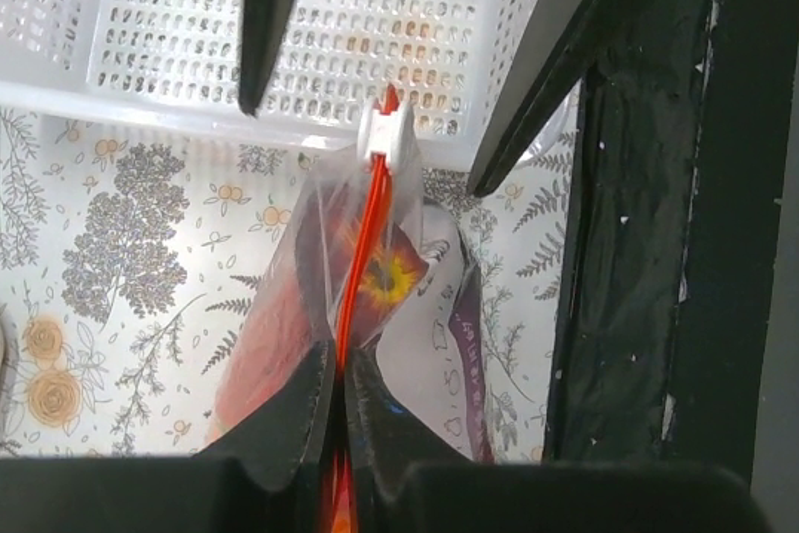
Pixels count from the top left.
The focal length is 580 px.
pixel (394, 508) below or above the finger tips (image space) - below
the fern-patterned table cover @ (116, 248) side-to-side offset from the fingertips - 0.159m left
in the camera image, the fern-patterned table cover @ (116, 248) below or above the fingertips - above
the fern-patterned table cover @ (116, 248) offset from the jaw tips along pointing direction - 0.197m
